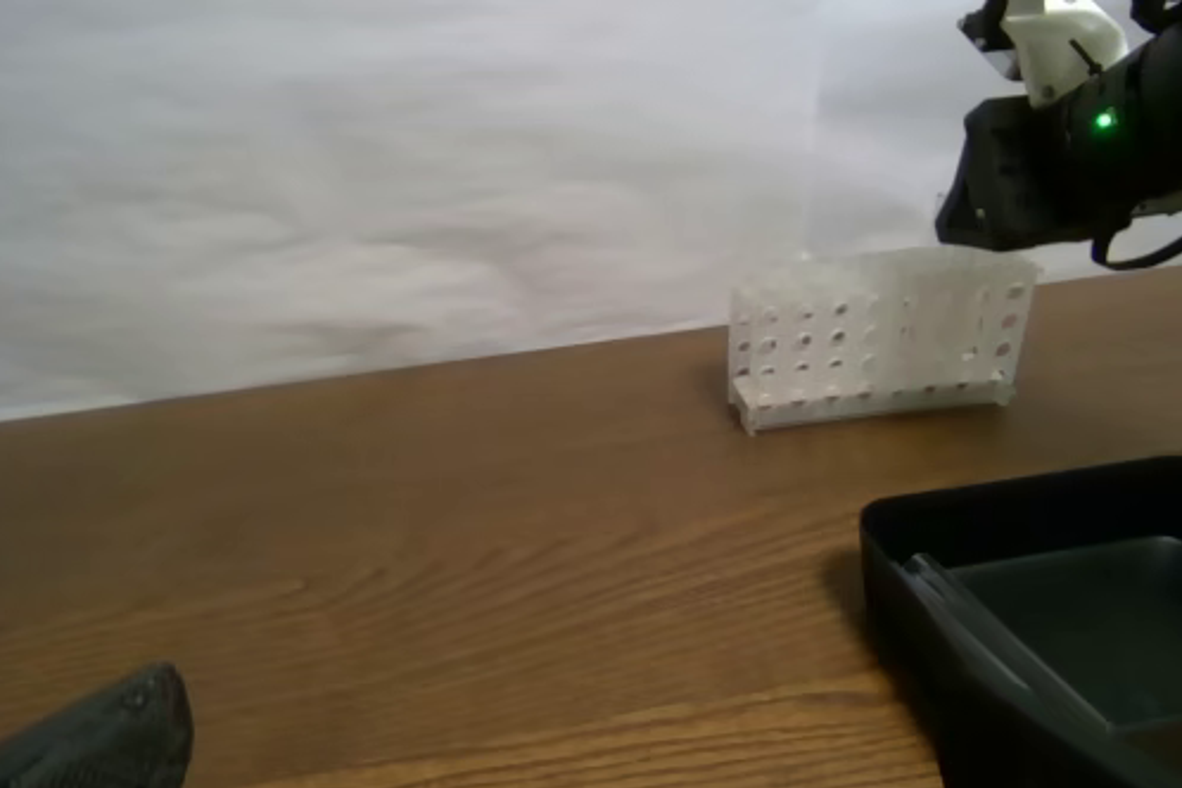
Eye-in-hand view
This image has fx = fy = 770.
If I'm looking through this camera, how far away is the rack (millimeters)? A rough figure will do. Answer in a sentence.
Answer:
The distance from the camera to the rack is 475 mm.
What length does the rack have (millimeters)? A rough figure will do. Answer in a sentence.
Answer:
The longest visible dimension of the rack is 187 mm.
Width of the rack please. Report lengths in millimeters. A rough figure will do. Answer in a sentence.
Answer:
For the rack, the width is 103 mm.
